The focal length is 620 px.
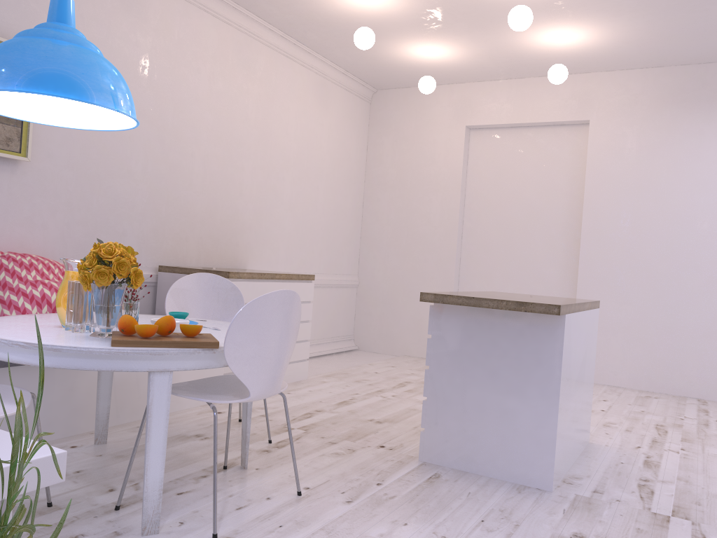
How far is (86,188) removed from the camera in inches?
154

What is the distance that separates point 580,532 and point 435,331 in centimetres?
109

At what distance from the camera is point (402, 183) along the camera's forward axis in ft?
22.4

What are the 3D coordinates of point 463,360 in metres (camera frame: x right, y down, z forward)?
(0.51, 0.44, 3.00)

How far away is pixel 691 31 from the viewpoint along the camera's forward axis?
4800 mm

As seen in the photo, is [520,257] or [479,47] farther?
[520,257]

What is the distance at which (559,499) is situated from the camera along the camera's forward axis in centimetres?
269

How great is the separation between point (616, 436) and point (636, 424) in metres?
0.45

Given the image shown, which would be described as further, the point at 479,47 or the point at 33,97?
the point at 479,47

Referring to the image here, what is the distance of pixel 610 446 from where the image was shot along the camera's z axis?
3.63 metres

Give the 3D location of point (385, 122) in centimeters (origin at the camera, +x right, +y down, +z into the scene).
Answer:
(30, -164, 695)

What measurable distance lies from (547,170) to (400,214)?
160 centimetres

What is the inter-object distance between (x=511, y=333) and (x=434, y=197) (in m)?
3.90

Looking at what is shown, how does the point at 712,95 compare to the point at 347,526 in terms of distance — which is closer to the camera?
the point at 347,526

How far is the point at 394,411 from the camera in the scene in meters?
4.11

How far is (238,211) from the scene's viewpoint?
5194 millimetres

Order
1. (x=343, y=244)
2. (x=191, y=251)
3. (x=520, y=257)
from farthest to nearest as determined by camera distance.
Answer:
(x=343, y=244) > (x=520, y=257) > (x=191, y=251)

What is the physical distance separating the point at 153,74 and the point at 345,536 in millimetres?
3422

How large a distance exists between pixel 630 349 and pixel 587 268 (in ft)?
2.72

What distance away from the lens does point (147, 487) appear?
6.78 feet

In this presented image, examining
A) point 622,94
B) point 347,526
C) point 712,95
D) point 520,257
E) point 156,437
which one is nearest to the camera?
point 156,437

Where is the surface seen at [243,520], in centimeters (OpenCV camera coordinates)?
(-42, 91, 224)

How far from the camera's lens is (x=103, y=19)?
394cm
